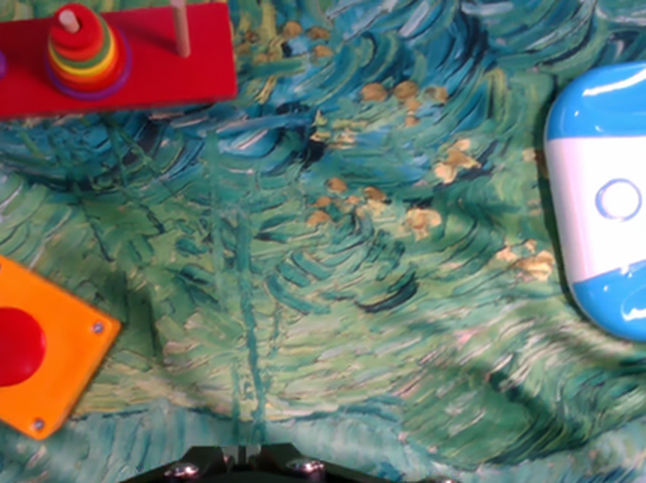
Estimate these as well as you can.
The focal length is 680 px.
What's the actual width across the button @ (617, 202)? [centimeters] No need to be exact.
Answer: About 3 cm.
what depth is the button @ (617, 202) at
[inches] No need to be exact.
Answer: The camera is 17 in from the button @ (617, 202).
